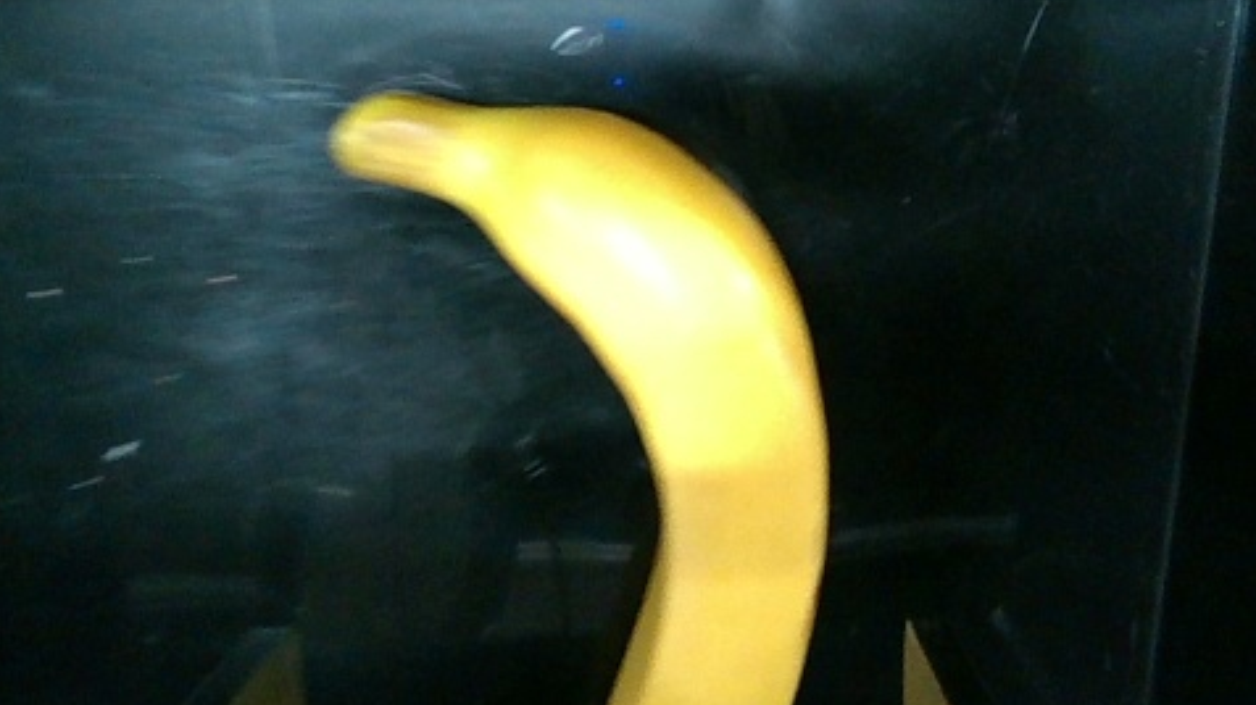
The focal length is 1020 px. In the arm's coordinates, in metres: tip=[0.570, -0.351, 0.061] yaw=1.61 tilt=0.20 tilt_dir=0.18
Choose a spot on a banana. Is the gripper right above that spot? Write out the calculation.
Banana: pixel (667, 437)
Going straight down, the gripper lands at: (618, 457)
Offset right in the picture ≈ 0.011 m
Offset up in the picture ≈ 0.022 m
Picture right, in the arm's axes = (cos(yaw), sin(yaw)) = (cos(1.61), sin(1.61)) = (-0.039, 0.999)
Picture up, in the arm's axes = (-sin(yaw), cos(yaw)) = (-0.999, -0.039)
Move = offset right × picture right + offset up × picture up = 0.011 × (-0.039, 0.999) + 0.022 × (-0.999, -0.039) = (-0.022, 0.010) m
New position = tip + move = (0.570, -0.351) + (-0.022, 0.010) = (0.548, -0.341) m
Length of the move = √((-0.022)² + 0.010²) = 0.024 m
Lined up (within 0.02 m)? 0.024 ≥ 0.02, so no
